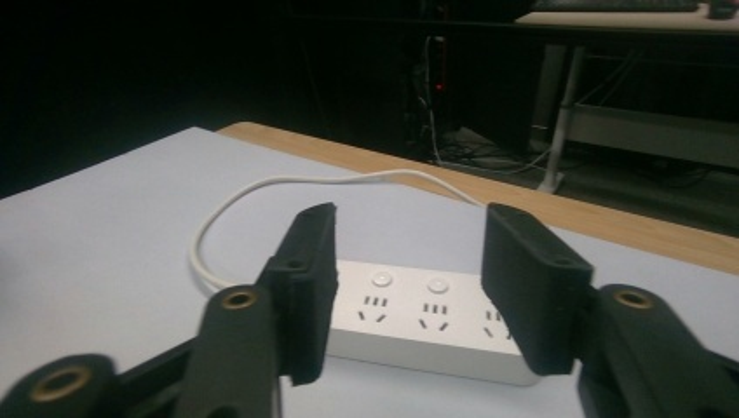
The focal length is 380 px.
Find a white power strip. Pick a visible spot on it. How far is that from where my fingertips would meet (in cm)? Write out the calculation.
Where the fingertips would meet: pixel (399, 230), depth ≈ 11.2 cm
White power strip: pixel (417, 321), depth ≈ 25.2 cm
Ahead = object depth − fingertip depth = 25.2 − 11.2 = 14.0 cm
Right of the fingertips ≈ 2.3 cm
Down from the fingertips ≈ 6.9 cm
Distance = √(ahead² + right² + down²) = √(14.0² + 2.3² + 6.9²) = 15.8 cm
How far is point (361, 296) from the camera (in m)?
0.273
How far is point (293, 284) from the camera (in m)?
0.069
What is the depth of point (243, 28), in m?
1.336
